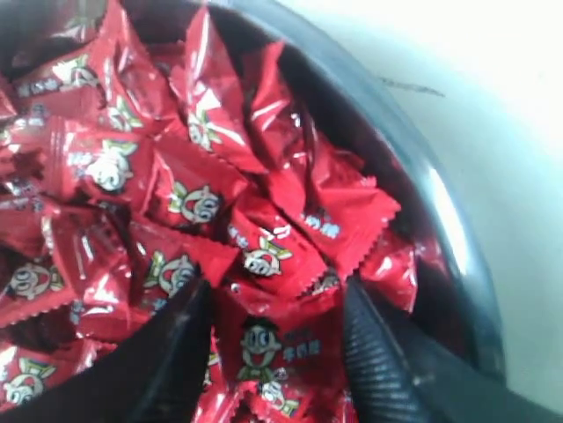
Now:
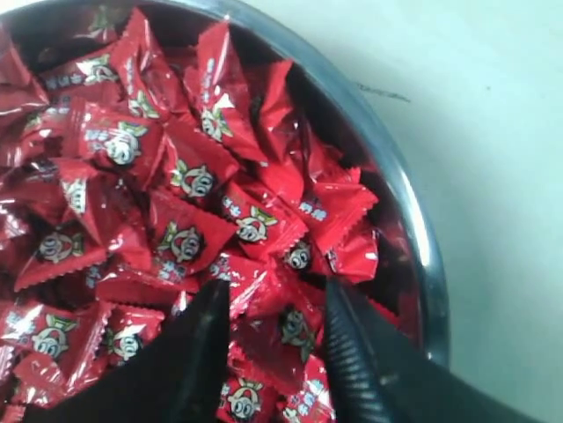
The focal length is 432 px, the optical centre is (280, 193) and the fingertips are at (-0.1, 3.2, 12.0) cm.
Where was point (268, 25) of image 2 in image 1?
[260, 5]
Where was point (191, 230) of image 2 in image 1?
[183, 259]
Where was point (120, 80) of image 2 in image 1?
[100, 84]
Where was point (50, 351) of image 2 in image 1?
[24, 401]
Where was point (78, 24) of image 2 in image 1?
[55, 22]
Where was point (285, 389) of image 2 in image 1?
out of view
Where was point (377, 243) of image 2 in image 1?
[416, 267]
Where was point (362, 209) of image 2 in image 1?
[382, 219]
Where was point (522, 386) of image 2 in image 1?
out of view
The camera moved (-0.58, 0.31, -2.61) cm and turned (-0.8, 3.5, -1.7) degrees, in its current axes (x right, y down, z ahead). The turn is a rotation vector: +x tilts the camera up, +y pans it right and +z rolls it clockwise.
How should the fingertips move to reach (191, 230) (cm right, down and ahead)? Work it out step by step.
Same point in image 1: (183, 259)
Lens distortion: small
Corrected for the turn = (183, 259) rotated by (0.8, -3.5, 1.7) degrees = (153, 251)
Disparity in x = 153 - 191 = -38 px
Pixels from centre = 153 - 280 = -127 px
Depth = (focal length * move right - pixels from centre * move ahead) / disparity = (432 * (-0.58) - (-127) * (-2.61)) / (-38) = (-250.56 - 331.47) / (-38) = -582.03 / (-38) = 15.3 cm
Right of the camera = (x - centre x) * depth / focal length = (191 - 280) * 15.3 / 432 = -3.2 cm
Down from the camera = (y - centre y) * depth / focal length = (230 - 193) * 15.3 / 432 = 1.3 cm
From the fingertips = (right, down, depth) - fingertips = (-3.2, 1.3, 15.3) - (-0.1, 3.2, 12.0) = (-3.1, -1.9, 3.3) cm
Would closing now pinch that exact spot? no
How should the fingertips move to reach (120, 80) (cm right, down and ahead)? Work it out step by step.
Same point in image 1: (100, 84)
Lens distortion: small
Corrected for the turn = (100, 84) rotated by (0.8, -3.5, 1.7) degrees = (71, 69)
Disparity in x = 71 - 120 = -49 px
Pixels from centre = 71 - 280 = -209 px
Depth = (focal length * move right - pixels from centre * move ahead) / disparity = (432 * (-0.58) - (-209) * (-2.61)) / (-49) = (-250.56 - 545.49) / (-49) = -796.05 / (-49) = 16.2 cm
Right of the camera = (x - centre x) * depth / focal length = (120 - 280) * 16.2 / 432 = -6.0 cm
Down from the camera = (y - centre y) * depth / focal length = (80 - 193) * 16.2 / 432 = -4.2 cm
From the fingertips = (right, down, depth) - fingertips = (-6.0, -4.2, 16.2) - (-0.1, 3.2, 12.0) = (-5.9, -7.4, 4.2) cm
Would closing now pinch that exact spot? no
